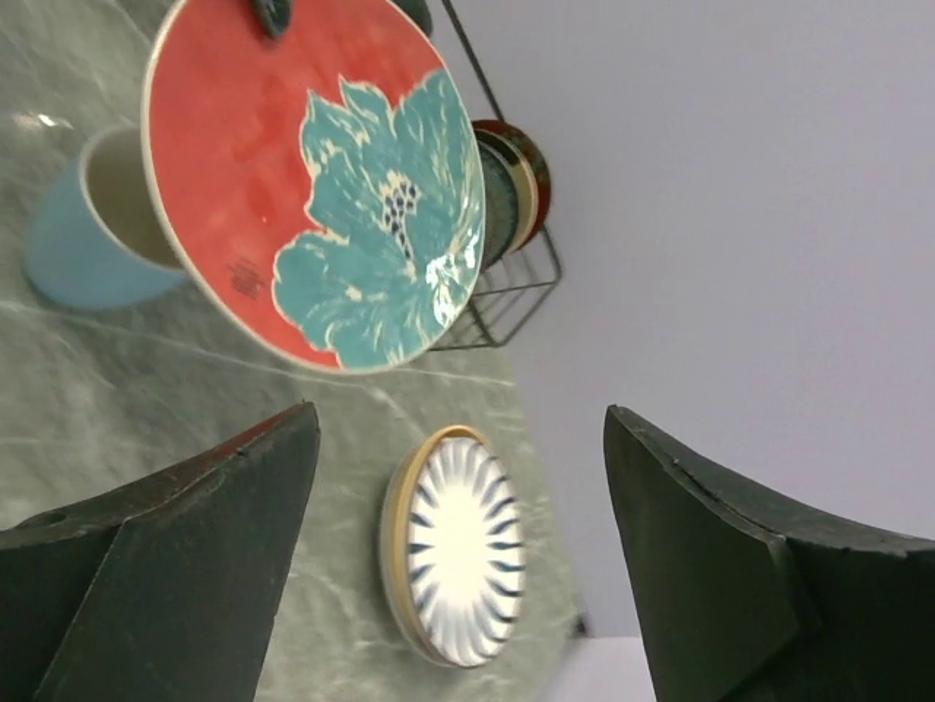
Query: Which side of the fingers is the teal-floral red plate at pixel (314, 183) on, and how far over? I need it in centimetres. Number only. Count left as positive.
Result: +8.3
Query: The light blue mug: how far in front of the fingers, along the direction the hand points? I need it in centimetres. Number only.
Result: 14.1
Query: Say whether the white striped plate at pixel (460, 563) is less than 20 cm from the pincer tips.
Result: no
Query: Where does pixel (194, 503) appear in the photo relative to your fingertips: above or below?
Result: below
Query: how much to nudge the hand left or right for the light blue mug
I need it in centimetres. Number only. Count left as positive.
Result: +19.7
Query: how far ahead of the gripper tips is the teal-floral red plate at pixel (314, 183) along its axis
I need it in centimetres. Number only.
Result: 18.0
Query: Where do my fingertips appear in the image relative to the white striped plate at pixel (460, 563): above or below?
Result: above
